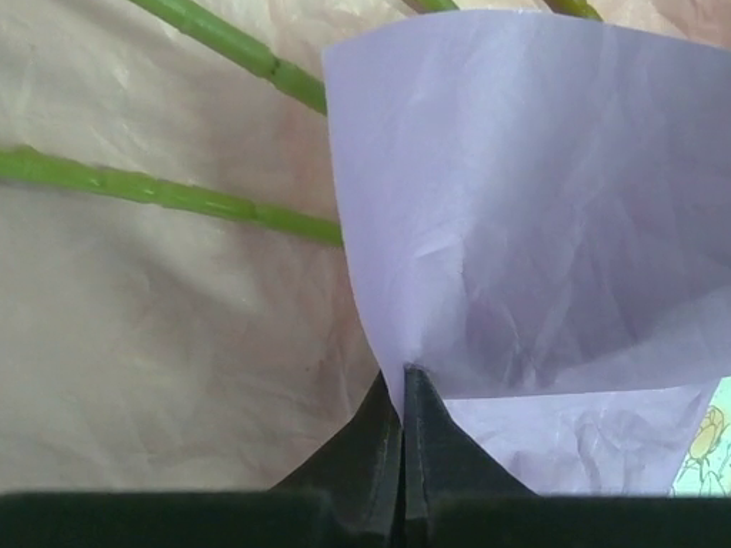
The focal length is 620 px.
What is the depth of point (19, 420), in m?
0.12
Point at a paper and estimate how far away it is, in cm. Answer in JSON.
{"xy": [647, 209], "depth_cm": 15.9}
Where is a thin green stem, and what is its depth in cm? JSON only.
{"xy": [20, 163], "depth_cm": 11.0}
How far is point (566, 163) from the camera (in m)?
0.15
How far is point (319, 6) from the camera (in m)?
0.12
